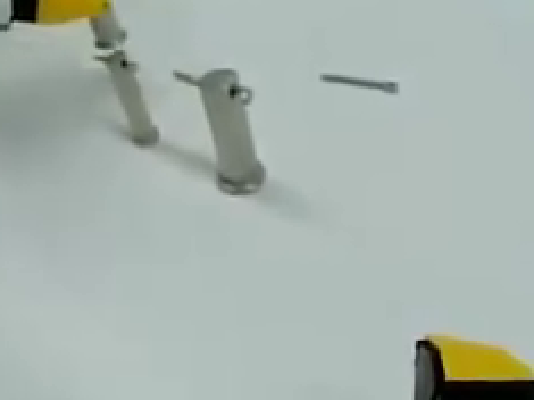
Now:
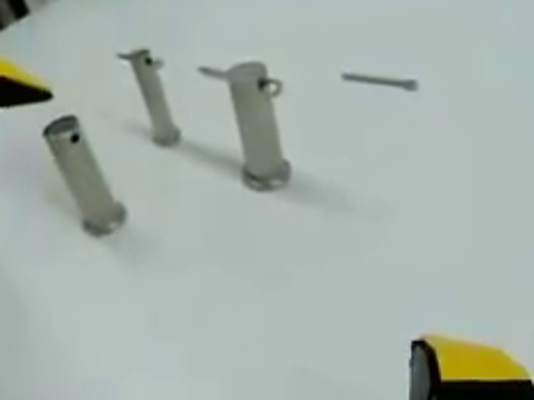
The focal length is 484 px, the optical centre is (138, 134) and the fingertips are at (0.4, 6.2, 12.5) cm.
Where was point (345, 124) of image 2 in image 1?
[324, 127]
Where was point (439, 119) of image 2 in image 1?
[422, 122]
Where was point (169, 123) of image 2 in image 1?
[147, 123]
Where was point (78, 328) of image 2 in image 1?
[57, 330]
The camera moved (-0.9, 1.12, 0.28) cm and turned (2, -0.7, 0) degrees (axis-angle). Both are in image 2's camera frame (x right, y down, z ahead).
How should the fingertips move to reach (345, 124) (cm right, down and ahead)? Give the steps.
Match in image 1: (324, 127)
Lens distortion: noticeable, but triangulation still works here
Corrected for the turn = (324, 127) rotated by (-2, 0.7, 0) degrees = (331, 144)
Parallax in y = 144 − 124 = 20 px
Pixels from centre = 144 − 134 = 10 px
Depth = (focal length × move down − pixels from centre × move ahead) / parallax = (484 × 1.12 − 10 × 0.28) / 20 = (542.08 − 2.8) / 20 = 539.28 / 20 = 27.0 cm
Right of the camera ≈ 12.3 cm
Down from the camera ≈ -0.6 cm
Offset = (right, down, depth) − fingertips = (12.3, -0.6, 27.0) − (0.4, 6.2, 12.5) = (11.9, -6.8, 14.5) cm
Between the fingers? no
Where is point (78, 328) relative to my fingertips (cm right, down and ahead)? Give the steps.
Match in image 1: (57, 330)
Lens distortion: noticeable, but triangulation still works here
Corrected for the turn = (57, 330) rotated by (-2, 0.7, 0) degrees = (62, 350)
Parallax in y = 350 − 328 = 22 px
Pixels from centre = 350 − 134 = 216 px
Depth = (focal length × move down − pixels from centre × move ahead) / parallax = (484 × 1.12 − 216 × 0.28) / 22 = (542.08 − 60.48) / 22 = 481.6 / 22 = 21.9 cm
Right of the camera ≈ -2.9 cm
Down from the camera ≈ 9.4 cm
Offset = (right, down, depth) − fingertips = (-2.9, 9.4, 21.9) − (0.4, 6.2, 12.5) = (-3.3, 3.2, 9.4) cm
Between the fingers? no
